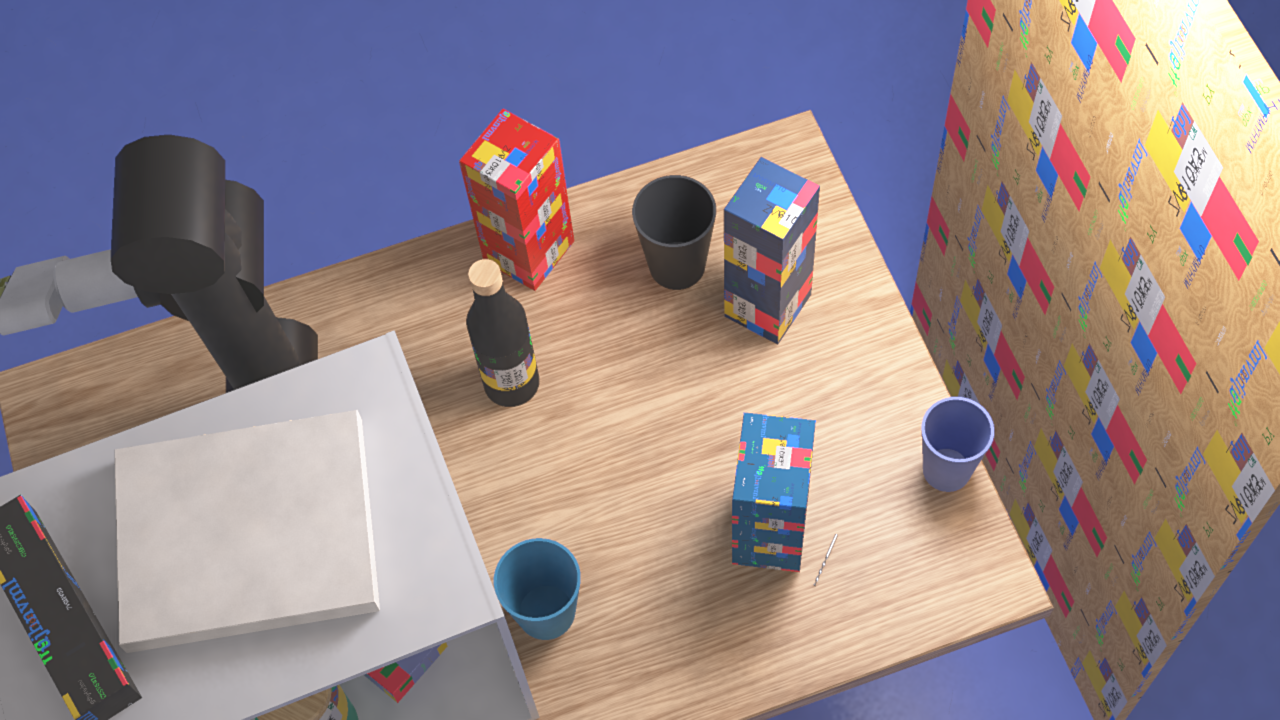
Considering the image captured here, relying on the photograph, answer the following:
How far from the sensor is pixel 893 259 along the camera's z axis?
8.920ft

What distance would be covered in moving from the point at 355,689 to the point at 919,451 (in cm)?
61.5

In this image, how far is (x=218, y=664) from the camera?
4.731 ft

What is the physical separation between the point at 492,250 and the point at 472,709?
495mm

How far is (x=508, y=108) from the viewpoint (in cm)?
288.0

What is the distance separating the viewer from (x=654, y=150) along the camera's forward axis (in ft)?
9.28

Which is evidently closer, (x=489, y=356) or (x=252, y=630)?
(x=252, y=630)

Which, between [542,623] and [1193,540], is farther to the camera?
[1193,540]

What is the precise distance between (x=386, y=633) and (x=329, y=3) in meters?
1.78

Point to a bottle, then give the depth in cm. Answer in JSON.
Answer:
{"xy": [500, 339], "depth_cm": 174.1}

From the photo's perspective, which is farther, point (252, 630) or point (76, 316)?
point (76, 316)

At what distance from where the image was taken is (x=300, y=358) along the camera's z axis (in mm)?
1755

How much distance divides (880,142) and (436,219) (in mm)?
712

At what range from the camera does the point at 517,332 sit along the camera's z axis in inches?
68.78

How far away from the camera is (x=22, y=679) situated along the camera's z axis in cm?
144.4

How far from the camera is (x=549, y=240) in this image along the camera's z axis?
74.53 inches

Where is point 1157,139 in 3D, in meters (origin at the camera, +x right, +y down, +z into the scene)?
(0.470, -0.200, 1.615)

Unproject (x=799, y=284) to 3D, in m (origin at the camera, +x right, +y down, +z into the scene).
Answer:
(0.165, -0.078, 1.841)
